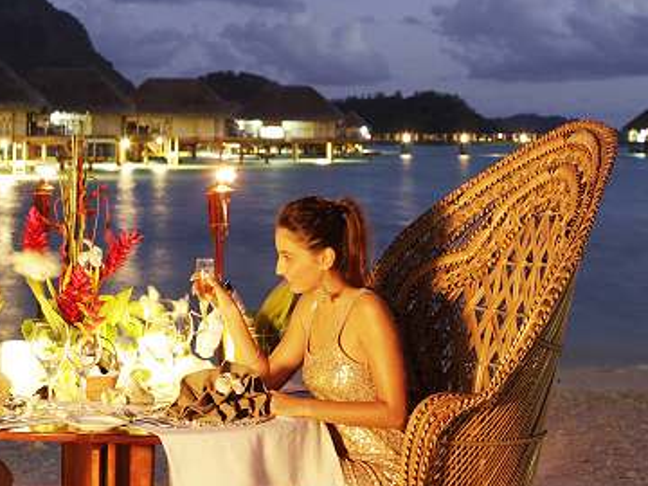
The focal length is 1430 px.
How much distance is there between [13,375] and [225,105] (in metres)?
65.7

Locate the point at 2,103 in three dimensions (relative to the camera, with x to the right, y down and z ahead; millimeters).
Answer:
(-11793, -5124, 52156)

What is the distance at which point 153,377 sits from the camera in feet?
10.7

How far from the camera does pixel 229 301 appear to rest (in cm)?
334

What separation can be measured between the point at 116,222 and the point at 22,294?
53.5 ft

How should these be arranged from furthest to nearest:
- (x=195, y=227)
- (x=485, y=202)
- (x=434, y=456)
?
(x=195, y=227) → (x=485, y=202) → (x=434, y=456)

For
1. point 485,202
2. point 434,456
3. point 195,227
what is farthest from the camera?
point 195,227

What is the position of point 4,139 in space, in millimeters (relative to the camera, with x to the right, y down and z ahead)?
(-11930, -3870, 53124)

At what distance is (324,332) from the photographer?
11.0ft

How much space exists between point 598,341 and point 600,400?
612 centimetres

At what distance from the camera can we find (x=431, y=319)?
3903mm

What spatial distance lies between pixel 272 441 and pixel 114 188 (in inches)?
1742

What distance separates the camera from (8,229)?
28.4 meters

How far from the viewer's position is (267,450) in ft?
10.1

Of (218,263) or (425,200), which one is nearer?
(218,263)

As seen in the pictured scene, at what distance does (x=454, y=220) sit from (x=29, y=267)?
1206mm

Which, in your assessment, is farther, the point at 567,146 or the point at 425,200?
the point at 425,200

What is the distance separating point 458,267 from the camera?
383 centimetres

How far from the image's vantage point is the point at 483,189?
3759 millimetres

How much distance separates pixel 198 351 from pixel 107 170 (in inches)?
2269

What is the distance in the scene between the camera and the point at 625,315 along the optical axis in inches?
668

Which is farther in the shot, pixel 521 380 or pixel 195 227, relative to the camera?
pixel 195 227

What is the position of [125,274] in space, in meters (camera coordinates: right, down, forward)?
(-2.97, 0.47, 21.36)
